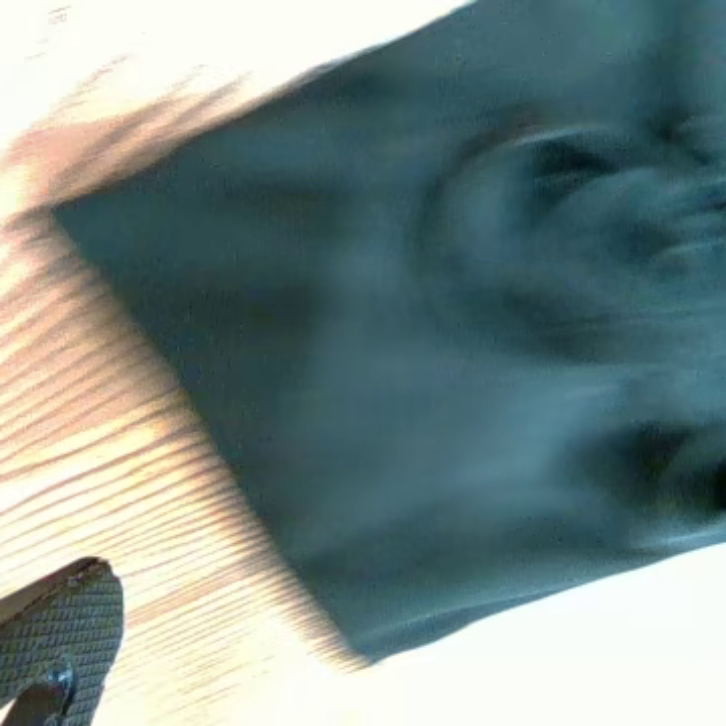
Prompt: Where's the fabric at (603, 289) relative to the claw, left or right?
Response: right

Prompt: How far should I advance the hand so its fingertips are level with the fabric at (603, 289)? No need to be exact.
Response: about 137 millimeters

